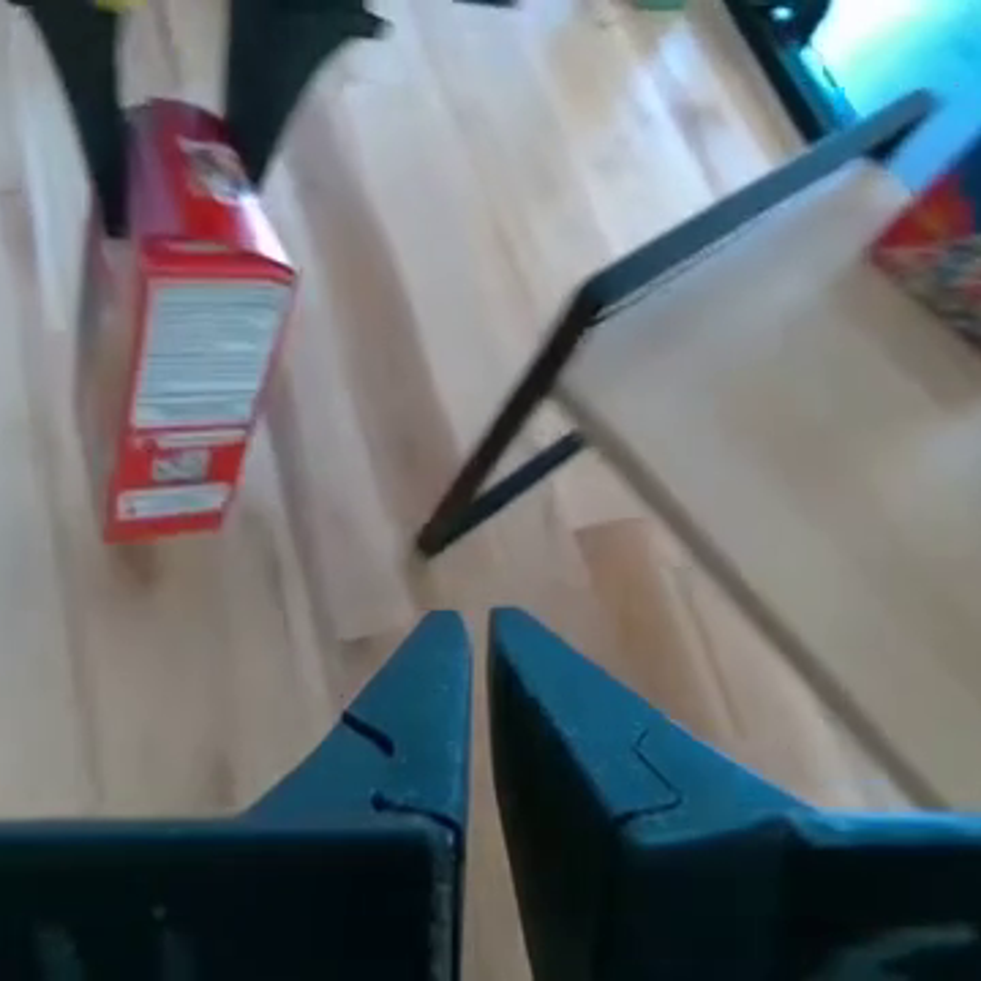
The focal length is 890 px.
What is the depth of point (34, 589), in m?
0.349
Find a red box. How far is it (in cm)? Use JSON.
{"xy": [183, 336], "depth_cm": 24.5}
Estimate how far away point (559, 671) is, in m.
0.083
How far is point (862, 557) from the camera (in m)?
0.267
